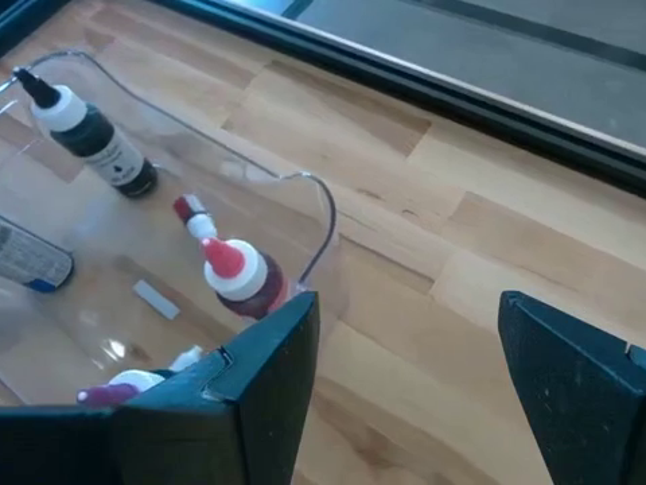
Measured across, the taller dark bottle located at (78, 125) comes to 3.4 centimetres.
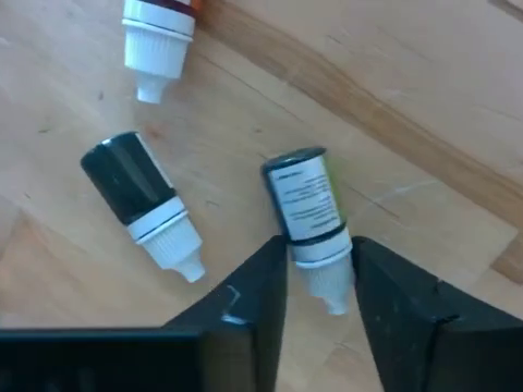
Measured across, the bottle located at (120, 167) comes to 1.6 centimetres.
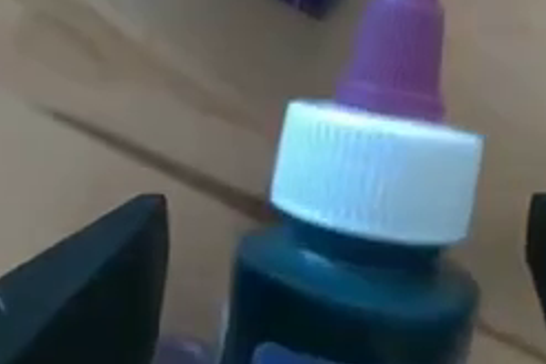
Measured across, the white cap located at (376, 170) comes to 1.5 centimetres.
